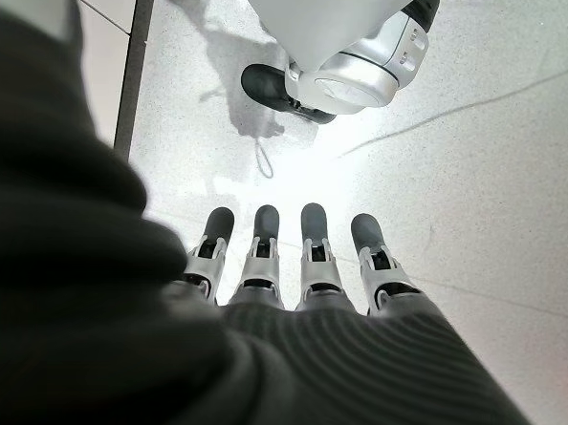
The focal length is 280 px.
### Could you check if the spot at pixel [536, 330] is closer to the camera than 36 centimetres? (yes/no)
no

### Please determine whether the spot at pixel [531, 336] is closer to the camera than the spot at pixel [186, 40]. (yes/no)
no

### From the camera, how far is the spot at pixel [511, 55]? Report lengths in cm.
about 51.6 centimetres

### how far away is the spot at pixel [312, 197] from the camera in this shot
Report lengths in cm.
about 55.3 centimetres

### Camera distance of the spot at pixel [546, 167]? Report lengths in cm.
about 54.7 centimetres

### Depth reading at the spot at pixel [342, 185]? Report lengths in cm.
about 55.1 centimetres

